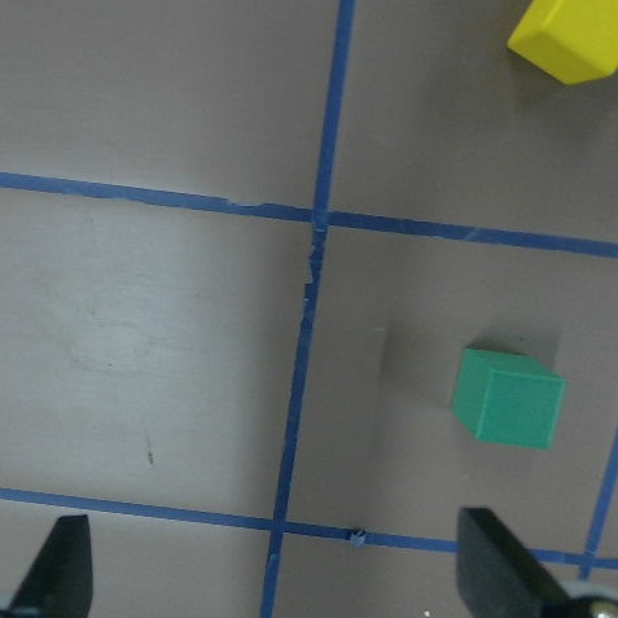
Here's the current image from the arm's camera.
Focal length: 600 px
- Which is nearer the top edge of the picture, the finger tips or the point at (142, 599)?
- The finger tips are closer to the top edge than the point at (142, 599).
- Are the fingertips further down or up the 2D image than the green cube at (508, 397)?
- In the 2D image, the fingertips appear further down.
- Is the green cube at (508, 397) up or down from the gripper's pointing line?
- You'd move down.
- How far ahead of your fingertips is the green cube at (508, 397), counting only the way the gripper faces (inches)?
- That'd be 8.8 inches.
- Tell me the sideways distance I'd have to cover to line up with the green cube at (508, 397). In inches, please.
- Maybe 6.6 inches to the right.
